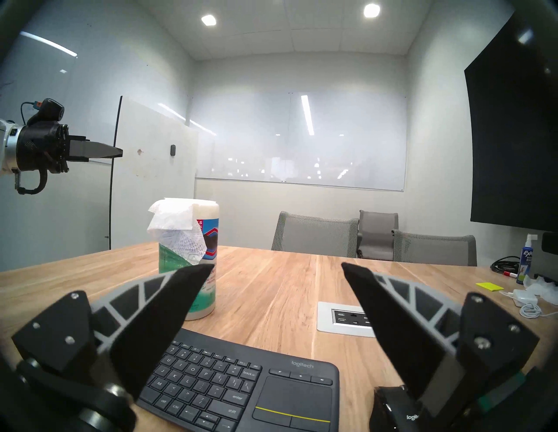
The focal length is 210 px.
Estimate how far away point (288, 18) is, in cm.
207.6
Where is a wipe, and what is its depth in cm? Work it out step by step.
Location: (173, 227)
Edge pixels: (153, 238), (199, 226)
Apparent span = sqrt((199 - 153)**2 + (238 - 226)**2) = 48 px
Real span ~ 7.7 cm
Depth = focal length * real span / apparent span = 210 * 7.7 / 48 = 33.7 cm
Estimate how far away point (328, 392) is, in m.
0.206
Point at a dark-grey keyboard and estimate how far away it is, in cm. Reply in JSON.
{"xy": [212, 384], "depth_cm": 20.8}
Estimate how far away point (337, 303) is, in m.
0.471
